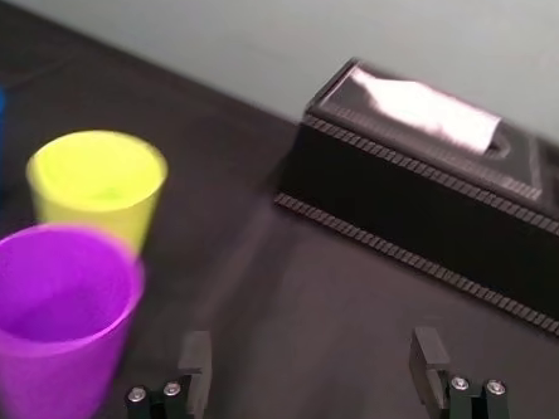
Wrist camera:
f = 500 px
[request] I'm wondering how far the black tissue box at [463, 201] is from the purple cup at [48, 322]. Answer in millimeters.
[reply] 263
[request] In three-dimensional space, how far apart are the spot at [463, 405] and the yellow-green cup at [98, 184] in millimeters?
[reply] 224
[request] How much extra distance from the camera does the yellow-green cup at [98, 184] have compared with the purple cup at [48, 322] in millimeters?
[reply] 45
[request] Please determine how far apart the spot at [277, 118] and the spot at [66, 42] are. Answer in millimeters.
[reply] 245
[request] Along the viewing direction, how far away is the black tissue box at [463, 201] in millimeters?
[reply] 337
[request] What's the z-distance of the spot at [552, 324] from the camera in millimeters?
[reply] 363
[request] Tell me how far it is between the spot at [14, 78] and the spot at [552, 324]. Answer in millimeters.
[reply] 494
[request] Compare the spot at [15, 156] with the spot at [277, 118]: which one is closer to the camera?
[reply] spot at [15, 156]
